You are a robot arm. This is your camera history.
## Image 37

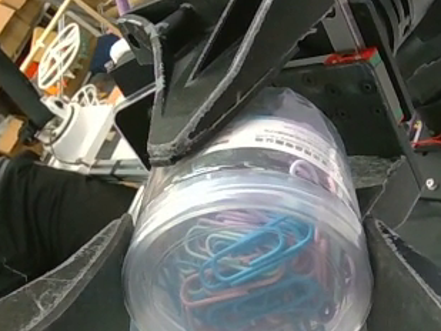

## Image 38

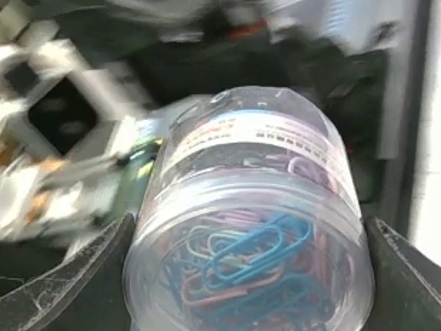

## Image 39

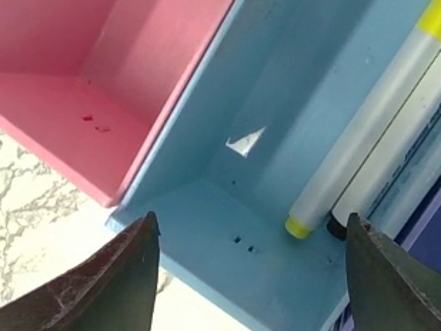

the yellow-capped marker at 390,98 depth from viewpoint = 20 cm.
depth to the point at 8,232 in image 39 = 28 cm.
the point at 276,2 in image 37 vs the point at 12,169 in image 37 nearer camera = The point at 276,2 in image 37.
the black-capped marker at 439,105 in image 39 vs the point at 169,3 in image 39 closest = The black-capped marker at 439,105 in image 39.
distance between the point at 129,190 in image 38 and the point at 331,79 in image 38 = 46 cm.
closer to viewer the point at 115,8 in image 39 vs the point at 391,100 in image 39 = The point at 391,100 in image 39.
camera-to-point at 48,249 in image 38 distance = 104 cm.
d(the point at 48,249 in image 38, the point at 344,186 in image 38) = 99 cm.
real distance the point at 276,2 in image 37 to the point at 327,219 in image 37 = 7 cm.
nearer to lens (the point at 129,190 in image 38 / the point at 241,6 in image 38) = The point at 241,6 in image 38.
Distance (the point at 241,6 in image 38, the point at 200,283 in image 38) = 18 cm.
